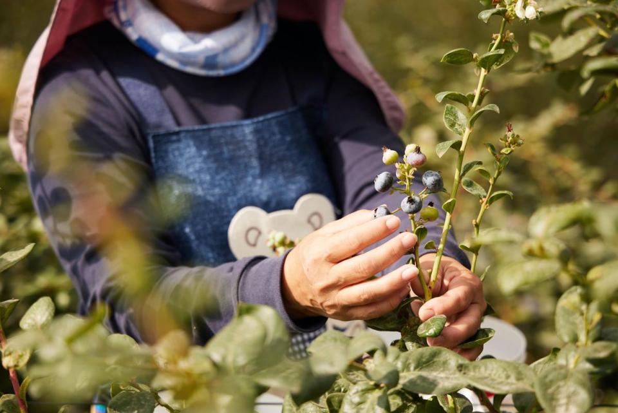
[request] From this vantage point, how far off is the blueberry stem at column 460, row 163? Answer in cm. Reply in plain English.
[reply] In this image, the depth of the blueberry stem at column 460, row 163 is roughly 95.7 cm.
